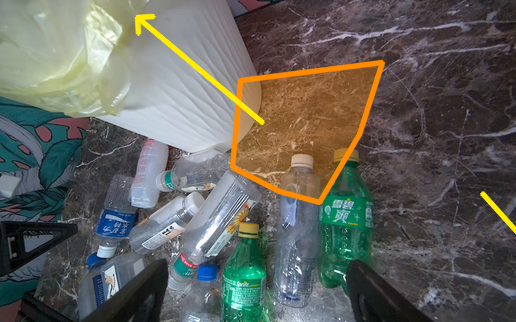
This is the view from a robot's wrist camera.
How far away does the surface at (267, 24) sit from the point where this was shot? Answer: 16.1 inches.
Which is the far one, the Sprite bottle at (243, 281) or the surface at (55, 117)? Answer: The surface at (55, 117).
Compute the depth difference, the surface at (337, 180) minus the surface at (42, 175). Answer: -12.3 inches.
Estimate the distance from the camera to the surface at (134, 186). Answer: 14.0 inches.
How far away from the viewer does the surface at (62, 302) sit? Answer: 17.4 inches.
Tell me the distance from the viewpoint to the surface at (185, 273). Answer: 11.4 inches.
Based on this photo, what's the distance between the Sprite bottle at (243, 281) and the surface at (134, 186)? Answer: 10.8 inches.
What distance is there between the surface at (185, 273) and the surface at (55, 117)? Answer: 26.5 inches.
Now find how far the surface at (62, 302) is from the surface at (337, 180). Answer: 26.9 inches.
